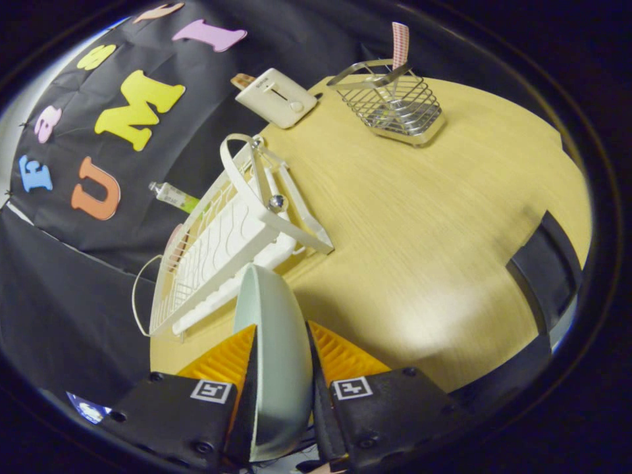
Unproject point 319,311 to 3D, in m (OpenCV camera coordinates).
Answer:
(0.005, 0.077, 0.182)

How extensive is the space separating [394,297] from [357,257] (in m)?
0.056

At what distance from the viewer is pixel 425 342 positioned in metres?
0.112

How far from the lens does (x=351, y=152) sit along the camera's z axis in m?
0.271

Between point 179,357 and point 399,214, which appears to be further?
point 179,357

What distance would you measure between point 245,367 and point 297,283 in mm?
142

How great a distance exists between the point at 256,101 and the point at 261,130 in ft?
1.175

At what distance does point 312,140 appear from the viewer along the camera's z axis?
36.2 centimetres

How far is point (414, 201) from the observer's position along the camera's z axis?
0.577ft

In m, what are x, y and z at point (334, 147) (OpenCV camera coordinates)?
(0.033, -0.160, 0.305)

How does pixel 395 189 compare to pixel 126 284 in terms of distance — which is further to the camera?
pixel 126 284

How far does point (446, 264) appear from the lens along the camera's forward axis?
13.1 cm

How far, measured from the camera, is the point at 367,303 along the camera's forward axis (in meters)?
0.158

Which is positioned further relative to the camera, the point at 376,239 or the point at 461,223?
the point at 376,239

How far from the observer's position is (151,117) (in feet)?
1.581

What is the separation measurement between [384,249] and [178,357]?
472 millimetres

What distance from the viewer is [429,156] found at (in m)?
0.185
